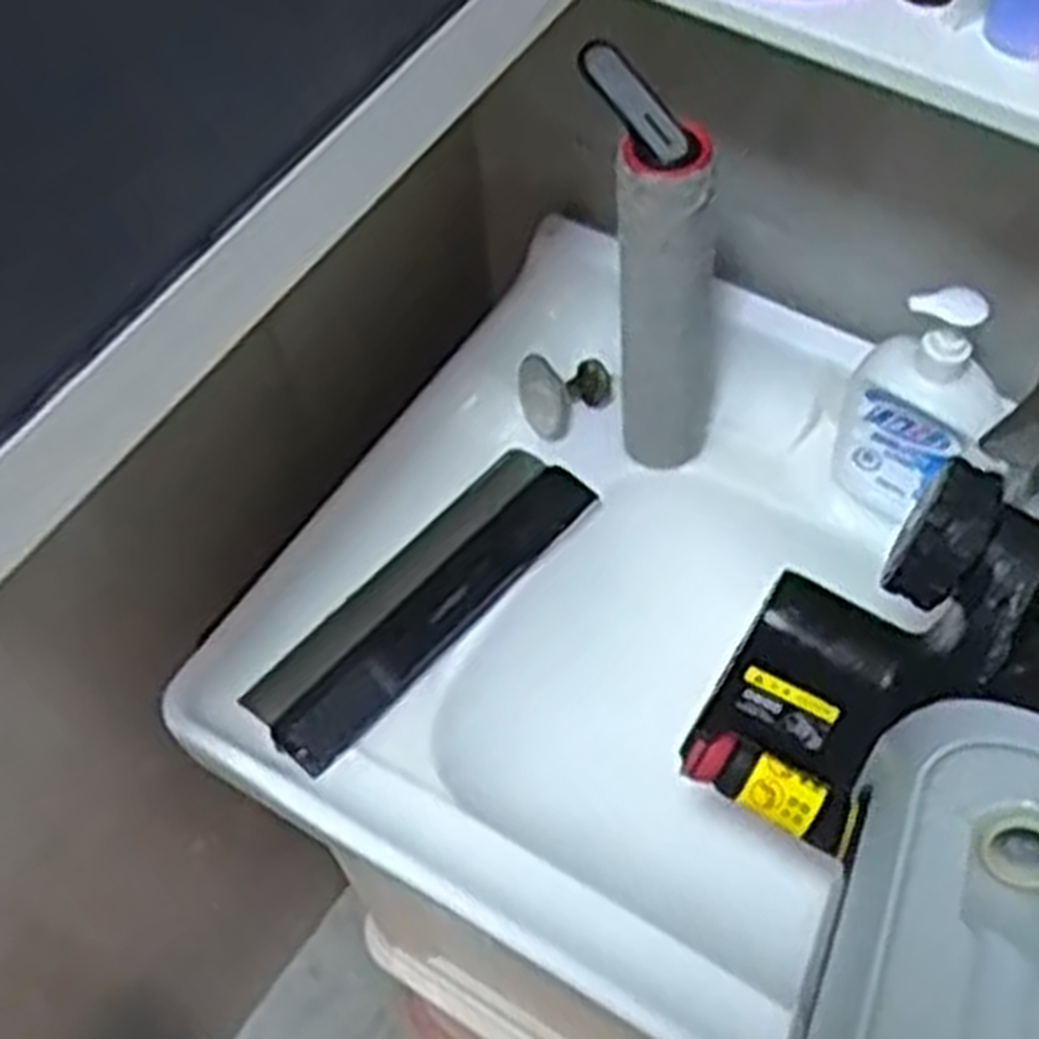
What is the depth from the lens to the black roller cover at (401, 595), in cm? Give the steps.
Edges: (557, 466), (276, 747)
True size across the line of sight ≈ 26.8 cm
Size in pixels = √((557 − 276)² + (747 − 466)²) = 397 px
Focal length ≈ 1320 px
Depth = focal length × true size / size in pixels = 1320 × 26.8 / 397 = 89.1 cm
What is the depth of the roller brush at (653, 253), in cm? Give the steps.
Edges: (612, 43), (664, 469)
True size across the line of sight ≈ 27.5 cm
Size in pixels = √((664 − 612)² + (469 − 43)²) = 429 px
Depth = focal length × true size / size in pixels = 1320 × 27.5 / 429 = 84.6 cm
